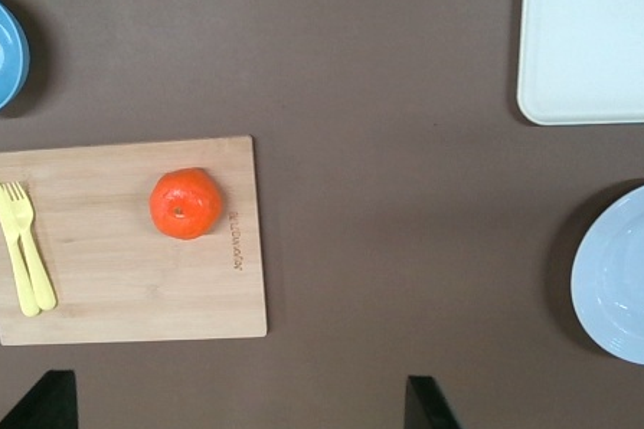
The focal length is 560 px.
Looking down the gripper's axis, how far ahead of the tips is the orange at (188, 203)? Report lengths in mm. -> I'd say 415 mm.
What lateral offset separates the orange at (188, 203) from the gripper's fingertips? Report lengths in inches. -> 3.2 in left or so.
